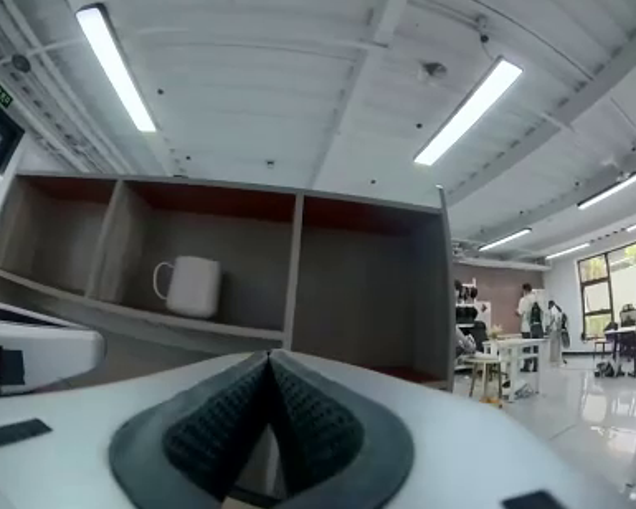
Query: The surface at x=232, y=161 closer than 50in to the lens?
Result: no
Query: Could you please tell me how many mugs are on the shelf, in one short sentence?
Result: There is one mug on the shelf.
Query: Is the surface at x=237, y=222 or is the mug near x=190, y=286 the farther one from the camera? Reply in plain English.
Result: Checking the surface at x=237, y=222 against the mug near x=190, y=286, the farther from the camera turns out to be the surface at x=237, y=222.
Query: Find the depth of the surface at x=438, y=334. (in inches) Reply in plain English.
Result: The camera is separated from the surface at x=438, y=334 by 15.7in.
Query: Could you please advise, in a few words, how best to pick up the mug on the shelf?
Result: Grip it gently by the handle.
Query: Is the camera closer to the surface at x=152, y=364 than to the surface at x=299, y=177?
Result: yes
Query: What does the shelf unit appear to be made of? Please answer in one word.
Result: Wood
